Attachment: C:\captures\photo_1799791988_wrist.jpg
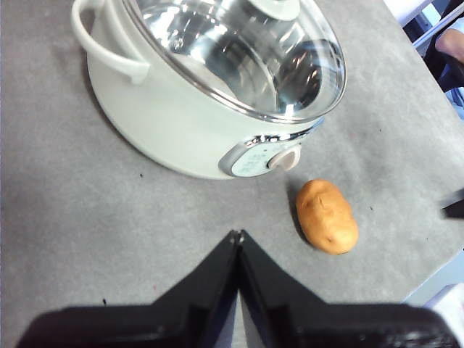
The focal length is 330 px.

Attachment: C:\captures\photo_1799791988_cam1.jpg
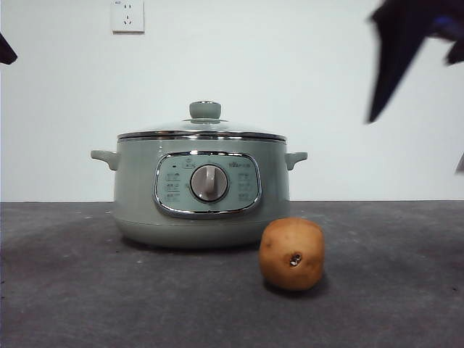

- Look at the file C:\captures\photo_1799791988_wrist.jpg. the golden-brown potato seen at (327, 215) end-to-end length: 9.5cm.
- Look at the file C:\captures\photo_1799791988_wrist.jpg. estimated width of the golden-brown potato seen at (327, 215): 6.6cm.
